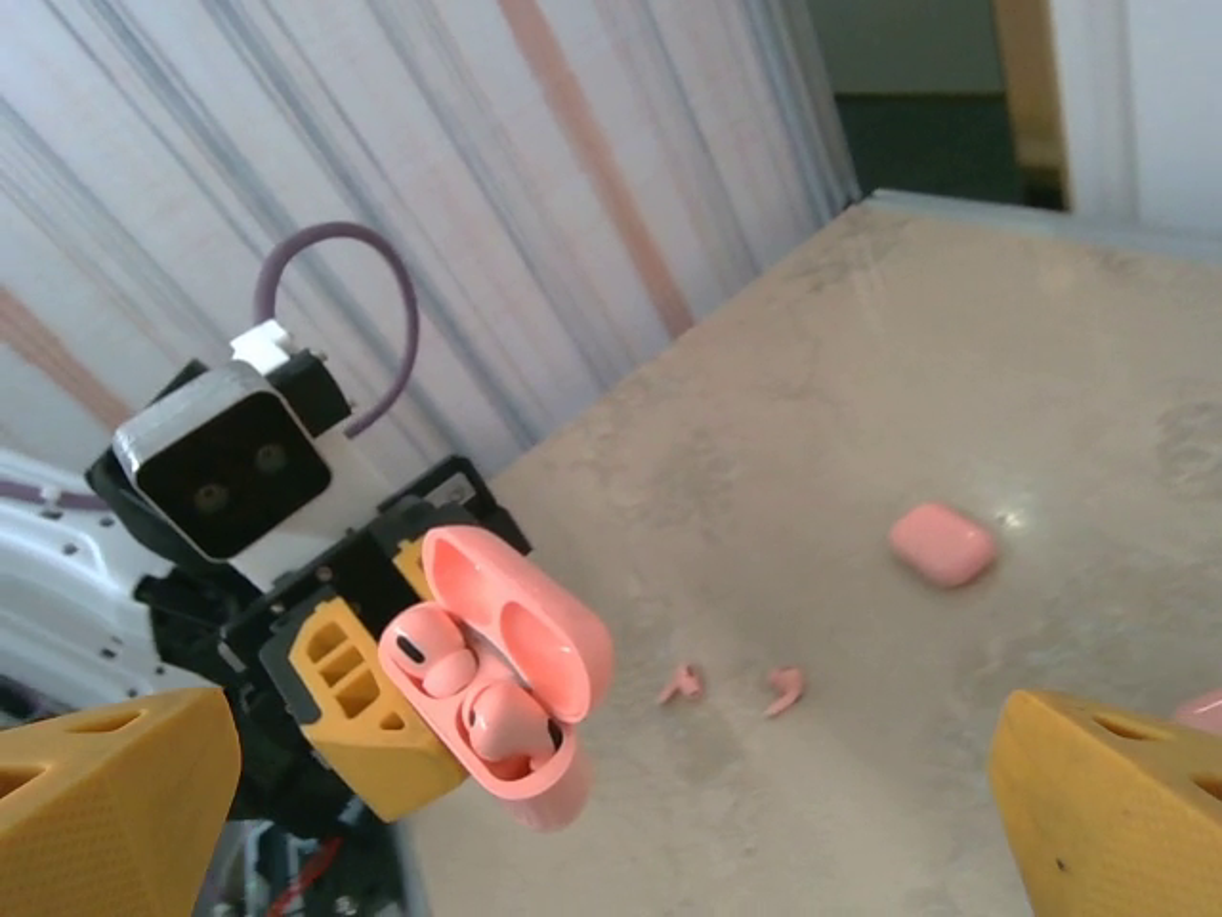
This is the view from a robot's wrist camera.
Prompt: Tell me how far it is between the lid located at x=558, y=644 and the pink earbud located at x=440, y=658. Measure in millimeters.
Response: around 33 millimeters

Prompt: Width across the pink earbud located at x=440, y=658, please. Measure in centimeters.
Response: around 1.5 centimeters

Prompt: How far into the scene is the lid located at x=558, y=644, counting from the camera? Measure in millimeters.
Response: around 160 millimeters

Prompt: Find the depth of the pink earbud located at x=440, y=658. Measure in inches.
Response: around 6.9 inches

